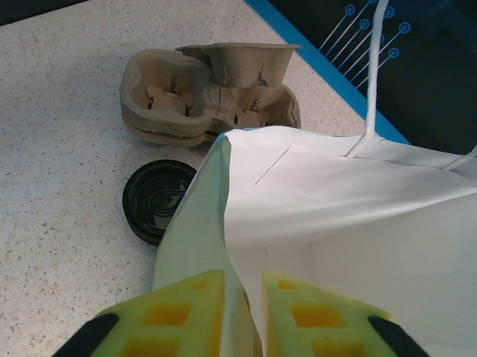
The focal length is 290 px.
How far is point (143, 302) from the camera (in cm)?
6.9
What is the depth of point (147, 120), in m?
0.301
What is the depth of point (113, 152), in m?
0.361
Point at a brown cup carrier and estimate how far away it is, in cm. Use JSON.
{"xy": [191, 94], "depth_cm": 36.7}
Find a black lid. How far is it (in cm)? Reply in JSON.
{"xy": [154, 190], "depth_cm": 31.8}
